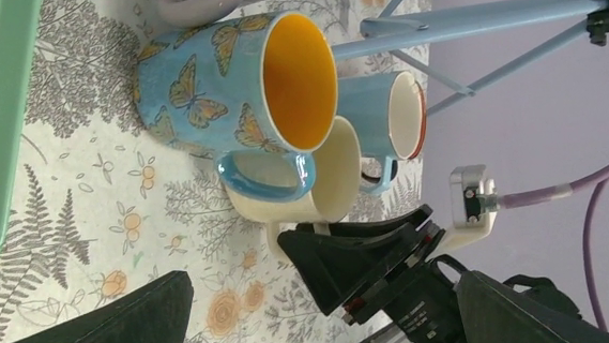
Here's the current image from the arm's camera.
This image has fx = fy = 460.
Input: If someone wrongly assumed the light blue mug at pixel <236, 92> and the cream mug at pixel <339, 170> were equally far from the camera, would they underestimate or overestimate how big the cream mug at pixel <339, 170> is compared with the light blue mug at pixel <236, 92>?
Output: underestimate
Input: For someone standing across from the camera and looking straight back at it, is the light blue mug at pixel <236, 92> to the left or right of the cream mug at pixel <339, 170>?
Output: right
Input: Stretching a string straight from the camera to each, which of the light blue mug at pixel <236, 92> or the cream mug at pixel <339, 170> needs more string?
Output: the cream mug
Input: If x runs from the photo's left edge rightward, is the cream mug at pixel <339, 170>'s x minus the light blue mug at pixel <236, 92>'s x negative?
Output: no
